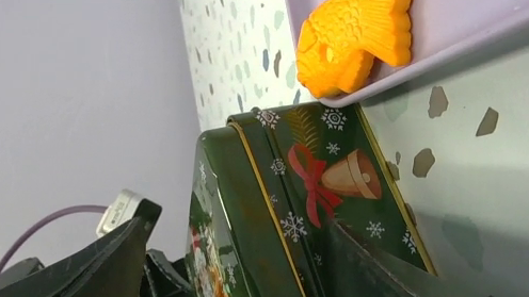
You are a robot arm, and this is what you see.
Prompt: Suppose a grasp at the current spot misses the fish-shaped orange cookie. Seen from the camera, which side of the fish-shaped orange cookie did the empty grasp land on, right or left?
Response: left

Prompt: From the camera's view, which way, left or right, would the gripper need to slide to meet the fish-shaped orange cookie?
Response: right

